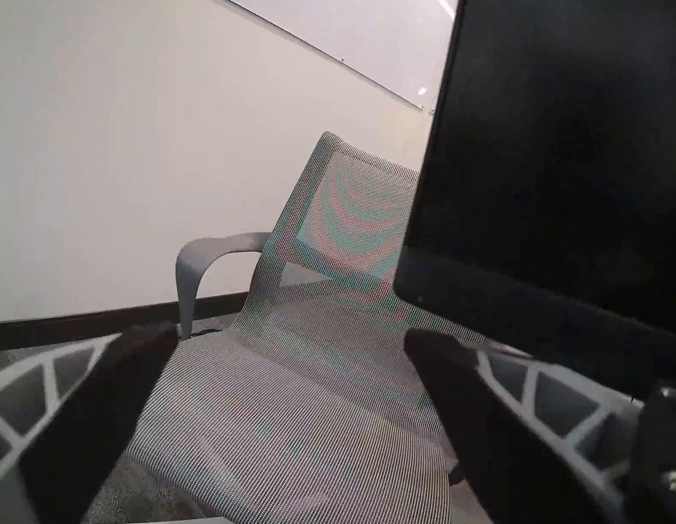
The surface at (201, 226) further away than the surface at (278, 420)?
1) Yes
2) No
1) Yes
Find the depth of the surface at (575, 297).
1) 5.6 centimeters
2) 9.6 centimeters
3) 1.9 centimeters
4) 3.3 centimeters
2) 9.6 centimeters
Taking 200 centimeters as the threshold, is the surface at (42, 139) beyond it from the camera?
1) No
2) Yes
1) No
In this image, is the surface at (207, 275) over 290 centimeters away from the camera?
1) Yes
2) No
2) No
